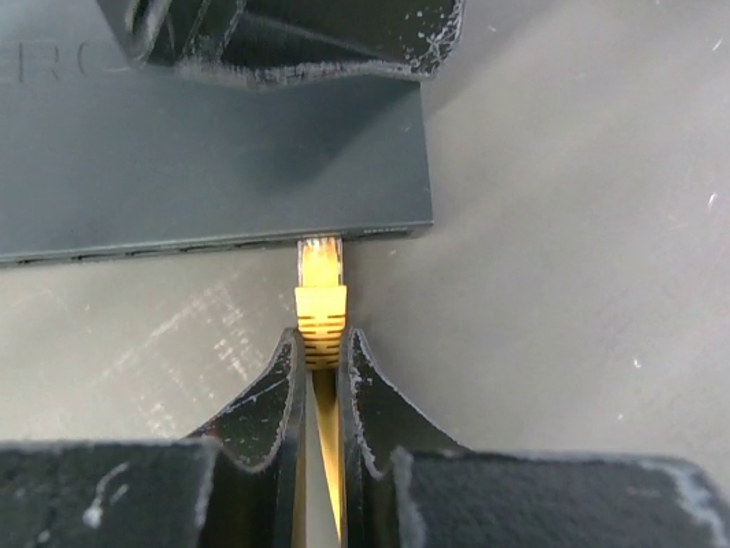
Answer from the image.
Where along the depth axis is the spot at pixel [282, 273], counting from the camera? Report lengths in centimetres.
15.6 cm

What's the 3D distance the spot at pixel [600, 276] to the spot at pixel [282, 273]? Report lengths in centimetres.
9.2 cm

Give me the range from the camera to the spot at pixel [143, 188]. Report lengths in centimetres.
14.0 cm

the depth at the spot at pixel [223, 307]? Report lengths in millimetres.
154 mm

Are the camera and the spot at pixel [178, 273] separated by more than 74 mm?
Yep

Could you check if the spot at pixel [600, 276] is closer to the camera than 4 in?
Nope

